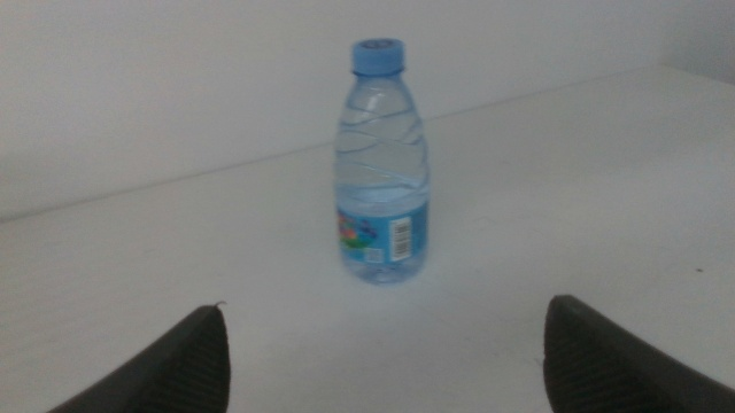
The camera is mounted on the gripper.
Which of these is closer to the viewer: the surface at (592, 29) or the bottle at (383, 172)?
The bottle at (383, 172).

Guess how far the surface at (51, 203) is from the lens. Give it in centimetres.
Its depth is about 50.1cm.

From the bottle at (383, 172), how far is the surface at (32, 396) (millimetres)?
250mm or so.

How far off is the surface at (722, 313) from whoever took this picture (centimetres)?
Somewhere near 33.4cm.

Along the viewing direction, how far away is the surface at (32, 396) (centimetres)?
31.2cm.

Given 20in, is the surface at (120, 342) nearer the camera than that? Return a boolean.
true

